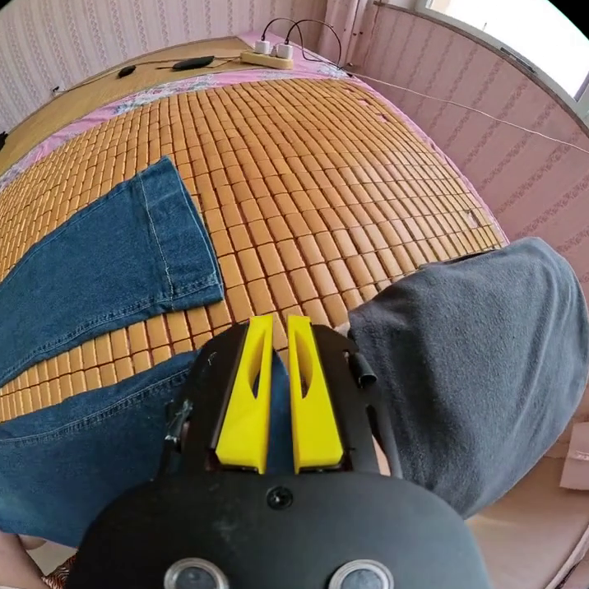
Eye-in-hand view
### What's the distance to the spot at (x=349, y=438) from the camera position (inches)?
I'd say 2.3 in.

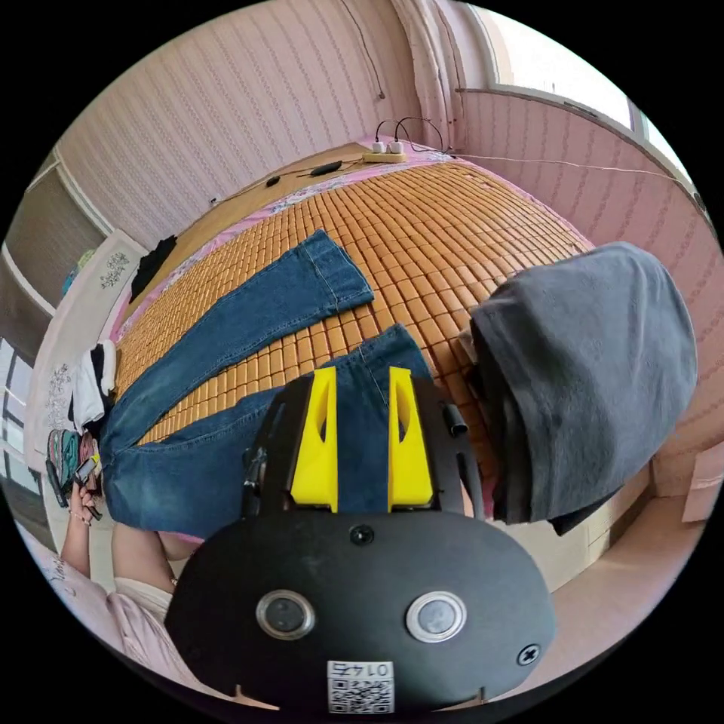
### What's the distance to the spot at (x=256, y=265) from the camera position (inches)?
I'd say 17.7 in.

